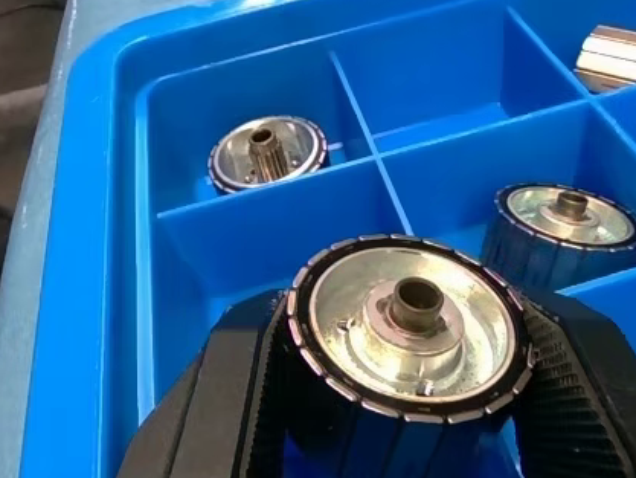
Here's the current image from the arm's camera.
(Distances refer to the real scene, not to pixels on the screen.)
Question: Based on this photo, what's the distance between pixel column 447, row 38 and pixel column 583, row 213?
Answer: 6.8 cm

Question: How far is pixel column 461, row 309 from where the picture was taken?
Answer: 9.2 cm

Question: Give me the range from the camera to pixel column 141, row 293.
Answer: 11.9 cm

